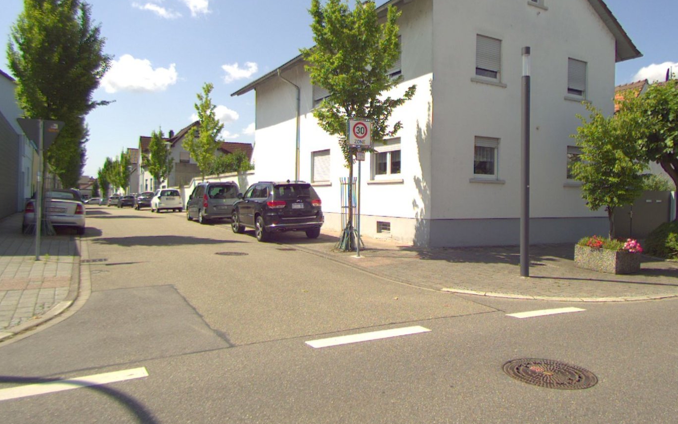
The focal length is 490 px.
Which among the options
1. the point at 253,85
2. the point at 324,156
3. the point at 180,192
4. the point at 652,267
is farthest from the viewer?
the point at 180,192

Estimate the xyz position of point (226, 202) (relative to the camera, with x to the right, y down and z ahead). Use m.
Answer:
(-4.91, -0.40, 21.46)

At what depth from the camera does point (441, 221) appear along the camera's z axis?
13403mm

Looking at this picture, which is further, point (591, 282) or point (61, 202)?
point (61, 202)

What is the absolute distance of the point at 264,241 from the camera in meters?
14.8

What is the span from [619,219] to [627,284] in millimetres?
9572

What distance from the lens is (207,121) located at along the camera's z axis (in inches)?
1101

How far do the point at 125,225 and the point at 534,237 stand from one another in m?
15.0

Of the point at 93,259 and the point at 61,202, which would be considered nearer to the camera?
the point at 93,259

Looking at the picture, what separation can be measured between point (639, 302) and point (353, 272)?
5002mm

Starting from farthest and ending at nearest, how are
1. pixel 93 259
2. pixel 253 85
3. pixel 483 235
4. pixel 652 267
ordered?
pixel 253 85, pixel 483 235, pixel 652 267, pixel 93 259

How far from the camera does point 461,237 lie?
13.7 meters

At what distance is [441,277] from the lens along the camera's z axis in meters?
9.58

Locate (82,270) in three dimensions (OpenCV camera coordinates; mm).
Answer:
(-4849, 1058, 9469)

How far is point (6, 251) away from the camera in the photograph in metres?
11.3

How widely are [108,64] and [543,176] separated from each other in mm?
13857

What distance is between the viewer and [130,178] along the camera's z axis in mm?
78477

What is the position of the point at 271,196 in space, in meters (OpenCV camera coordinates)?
(-1.93, -0.43, 14.11)

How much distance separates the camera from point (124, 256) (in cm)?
1121

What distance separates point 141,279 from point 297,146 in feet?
41.3

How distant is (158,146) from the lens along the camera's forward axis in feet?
136

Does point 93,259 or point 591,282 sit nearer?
point 591,282

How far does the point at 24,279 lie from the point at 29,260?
216cm
